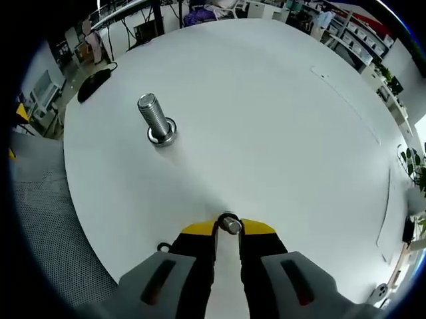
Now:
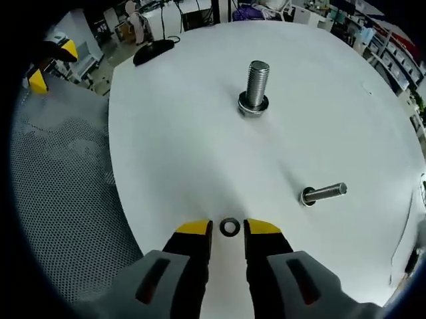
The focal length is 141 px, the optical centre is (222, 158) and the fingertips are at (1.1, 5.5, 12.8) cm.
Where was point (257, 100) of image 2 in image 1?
[163, 129]
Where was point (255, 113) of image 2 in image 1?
[168, 141]
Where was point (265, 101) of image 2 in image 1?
[170, 127]
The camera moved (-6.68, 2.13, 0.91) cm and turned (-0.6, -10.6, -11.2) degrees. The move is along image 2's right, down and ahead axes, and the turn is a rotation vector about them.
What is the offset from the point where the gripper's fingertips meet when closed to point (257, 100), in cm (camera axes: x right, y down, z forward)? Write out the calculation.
Same point in image 1: (163, 129)
Lens distortion: too large to triangulate
Estimated depth ≈ 13.8 cm
Right of the camera ≈ 3.7 cm
Down from the camera ≈ -6.3 cm
Offset = (right, down, depth) - fingertips = (3.7, -6.3, 13.8) - (1.1, 5.5, 12.8) = (2.6, -11.8, 1.0) cm
Between the fingers? no
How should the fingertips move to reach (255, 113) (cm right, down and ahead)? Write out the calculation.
Same point in image 1: (168, 141)
Lens distortion: too large to triangulate
Estimated depth ≈ 14.8 cm
Right of the camera ≈ 3.7 cm
Down from the camera ≈ -5.0 cm
Offset = (right, down, depth) - fingertips = (3.7, -5.0, 14.8) - (1.1, 5.5, 12.8) = (2.6, -10.5, 2.0) cm
Between the fingers? no
